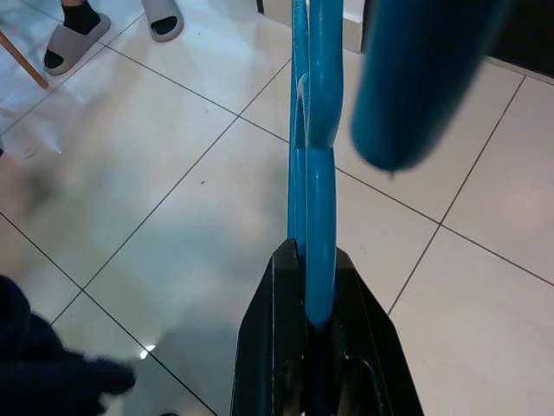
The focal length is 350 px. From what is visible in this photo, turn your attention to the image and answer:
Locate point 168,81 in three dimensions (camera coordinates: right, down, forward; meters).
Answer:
(-0.328, -0.373, 1.065)

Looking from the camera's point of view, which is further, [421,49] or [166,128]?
[166,128]

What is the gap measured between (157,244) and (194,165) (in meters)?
0.228

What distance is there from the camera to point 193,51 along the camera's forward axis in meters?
1.112

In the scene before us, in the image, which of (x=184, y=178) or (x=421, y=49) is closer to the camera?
(x=421, y=49)

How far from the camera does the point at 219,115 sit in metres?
0.990

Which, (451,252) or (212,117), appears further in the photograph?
(212,117)

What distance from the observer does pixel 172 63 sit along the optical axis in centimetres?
109.9

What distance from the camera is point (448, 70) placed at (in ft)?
0.266

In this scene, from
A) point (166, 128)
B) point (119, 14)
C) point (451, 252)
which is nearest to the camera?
point (451, 252)

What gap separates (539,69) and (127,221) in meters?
1.119

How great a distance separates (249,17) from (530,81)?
84.6 centimetres

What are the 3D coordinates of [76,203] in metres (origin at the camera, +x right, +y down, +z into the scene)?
(-0.522, -0.003, 0.914)

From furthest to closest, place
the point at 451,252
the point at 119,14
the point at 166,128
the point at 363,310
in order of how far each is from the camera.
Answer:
the point at 119,14 > the point at 166,128 > the point at 451,252 > the point at 363,310

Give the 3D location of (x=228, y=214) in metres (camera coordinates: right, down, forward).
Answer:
(-0.118, 0.025, 0.861)

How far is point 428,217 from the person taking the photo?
0.803 meters

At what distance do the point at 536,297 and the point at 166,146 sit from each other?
933 mm

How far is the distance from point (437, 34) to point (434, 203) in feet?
2.676

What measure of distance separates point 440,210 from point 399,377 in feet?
2.715

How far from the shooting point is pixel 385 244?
786 mm

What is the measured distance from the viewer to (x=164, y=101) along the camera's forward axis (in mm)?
1032

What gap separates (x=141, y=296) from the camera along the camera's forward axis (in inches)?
31.85

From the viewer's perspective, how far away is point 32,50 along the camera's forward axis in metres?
1.203
